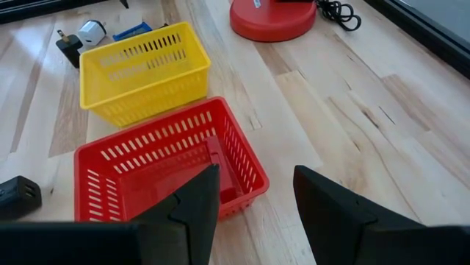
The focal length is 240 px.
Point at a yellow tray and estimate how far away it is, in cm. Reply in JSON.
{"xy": [144, 73], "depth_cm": 35.9}
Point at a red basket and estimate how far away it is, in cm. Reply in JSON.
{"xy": [137, 164], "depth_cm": 26.4}
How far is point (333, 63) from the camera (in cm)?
34.5
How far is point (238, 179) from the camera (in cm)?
25.1
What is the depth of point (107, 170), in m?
0.25
